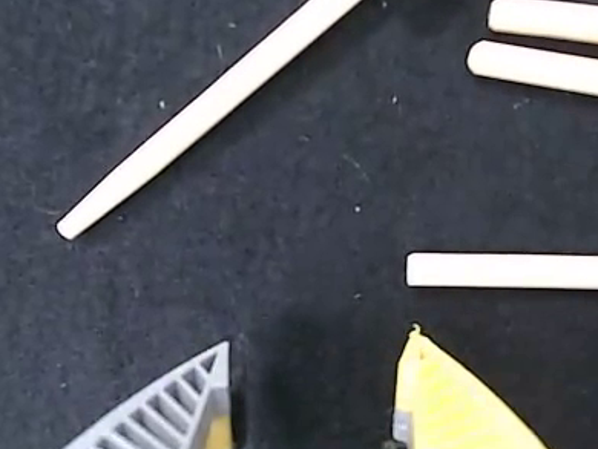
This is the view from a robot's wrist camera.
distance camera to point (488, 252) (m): 0.125
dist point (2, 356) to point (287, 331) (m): 0.056
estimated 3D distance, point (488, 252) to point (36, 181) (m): 0.086
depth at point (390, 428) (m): 0.126
